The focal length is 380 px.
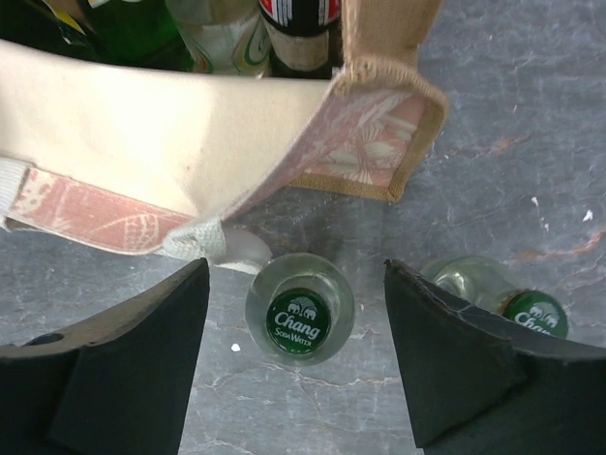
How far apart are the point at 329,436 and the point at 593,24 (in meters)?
0.436

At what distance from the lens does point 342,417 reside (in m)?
0.305

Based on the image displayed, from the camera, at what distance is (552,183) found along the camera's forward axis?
330 millimetres

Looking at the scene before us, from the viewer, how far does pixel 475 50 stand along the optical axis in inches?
13.65

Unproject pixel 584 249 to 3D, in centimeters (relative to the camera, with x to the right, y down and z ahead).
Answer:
(24.1, 1.9, 32.2)

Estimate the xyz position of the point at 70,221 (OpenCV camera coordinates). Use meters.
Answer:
(-0.121, -0.003, 0.195)

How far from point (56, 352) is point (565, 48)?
442mm

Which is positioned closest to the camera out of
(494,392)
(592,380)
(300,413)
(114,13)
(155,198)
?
(592,380)

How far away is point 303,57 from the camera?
0.271 meters

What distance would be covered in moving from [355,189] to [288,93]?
149 millimetres

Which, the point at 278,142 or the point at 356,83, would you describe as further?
the point at 278,142

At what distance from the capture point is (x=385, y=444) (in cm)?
30.2

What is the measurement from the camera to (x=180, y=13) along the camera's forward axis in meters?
0.240

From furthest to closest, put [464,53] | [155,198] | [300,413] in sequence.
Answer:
[464,53] → [300,413] → [155,198]

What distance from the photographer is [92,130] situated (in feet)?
0.627

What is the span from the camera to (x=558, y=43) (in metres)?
0.347

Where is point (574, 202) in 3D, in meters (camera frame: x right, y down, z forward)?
(0.237, -0.022, 0.328)

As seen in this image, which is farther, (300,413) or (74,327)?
(300,413)

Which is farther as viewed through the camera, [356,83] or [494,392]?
[356,83]

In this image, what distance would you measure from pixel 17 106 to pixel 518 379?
0.251 metres

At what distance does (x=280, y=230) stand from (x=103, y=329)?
0.809ft

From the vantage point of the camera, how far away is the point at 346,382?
0.309 m

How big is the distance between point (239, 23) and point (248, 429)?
1.001ft
